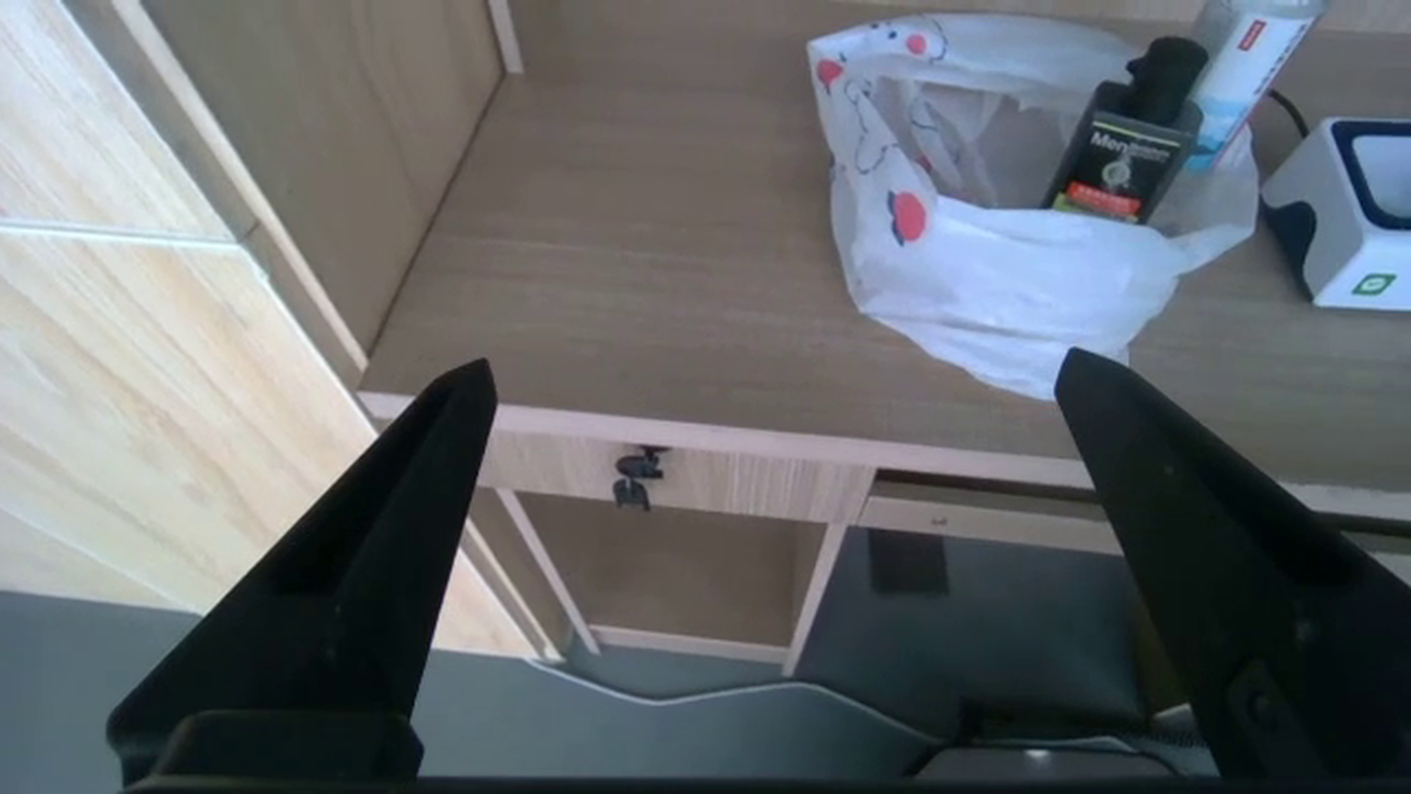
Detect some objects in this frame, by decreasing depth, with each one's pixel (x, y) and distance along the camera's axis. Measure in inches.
- white plastic bag: [944, 135], 20.6 in
- white electronic device: [1339, 208], 17.2 in

